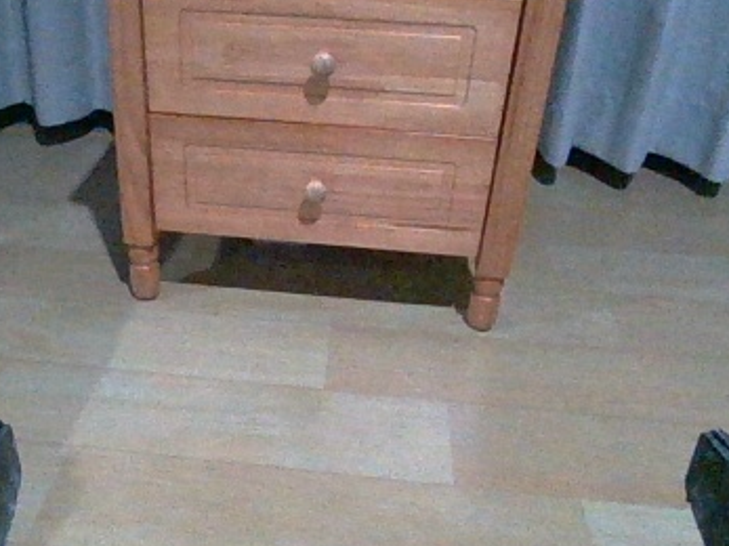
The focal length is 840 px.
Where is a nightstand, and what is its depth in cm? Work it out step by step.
Location: (339, 13)
Edges: (114, 76), (546, 90)
Size in the image = sqrt((546 - 114)^2 + (90 - 76)^2) = 432 px
True size: about 42.9 cm
Depth = focal length * true size / size in the image = 840 * 42.9 / 432 = 83.4 cm
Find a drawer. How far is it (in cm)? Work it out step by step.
Location: (347, 55)
Edges: (146, 43), (508, 66)
Size in the image = sqrt((508 - 146)^2 + (66 - 43)^2) = 363 px
True size: about 36.1 cm
Depth = focal length * true size / size in the image = 840 * 36.1 / 363 = 83.5 cm
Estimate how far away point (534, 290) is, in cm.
107.2
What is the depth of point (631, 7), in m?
1.14
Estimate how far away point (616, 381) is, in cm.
92.0
